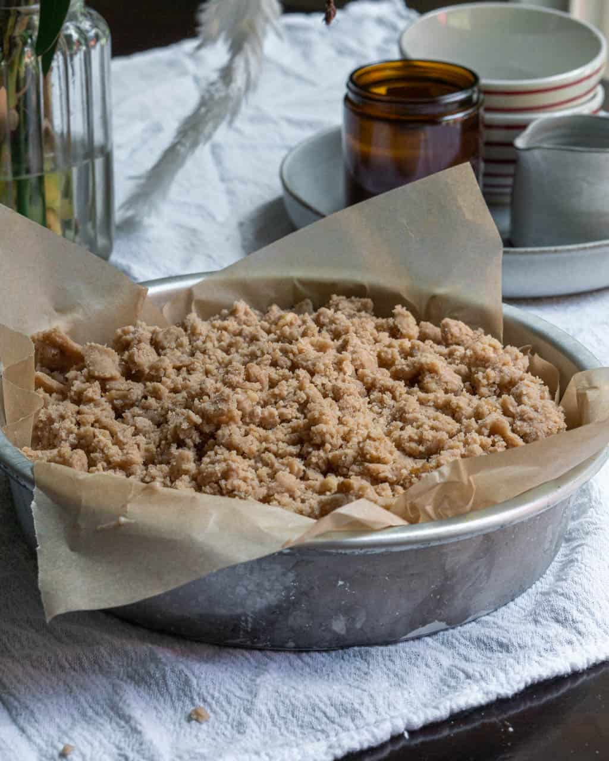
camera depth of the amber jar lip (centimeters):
93.9
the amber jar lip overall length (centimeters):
7.0
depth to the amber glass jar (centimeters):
90.0
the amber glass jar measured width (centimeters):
6.6
